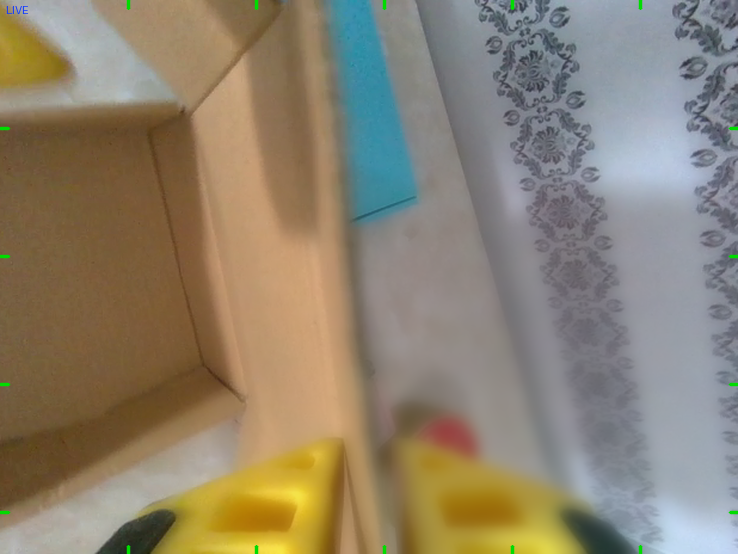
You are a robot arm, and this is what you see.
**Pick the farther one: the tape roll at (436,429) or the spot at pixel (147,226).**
the tape roll at (436,429)

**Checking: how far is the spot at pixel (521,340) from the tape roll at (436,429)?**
around 0.185 m

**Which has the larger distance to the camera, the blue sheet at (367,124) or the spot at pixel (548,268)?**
the spot at pixel (548,268)

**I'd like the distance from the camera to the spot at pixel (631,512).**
around 0.501 m

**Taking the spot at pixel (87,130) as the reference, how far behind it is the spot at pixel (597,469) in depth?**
around 0.284 m

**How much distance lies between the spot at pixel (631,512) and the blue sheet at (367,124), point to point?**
around 0.494 m

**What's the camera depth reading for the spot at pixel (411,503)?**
around 0.066 m

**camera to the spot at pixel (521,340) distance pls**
around 0.495 m

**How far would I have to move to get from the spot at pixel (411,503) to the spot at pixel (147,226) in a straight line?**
around 0.225 m

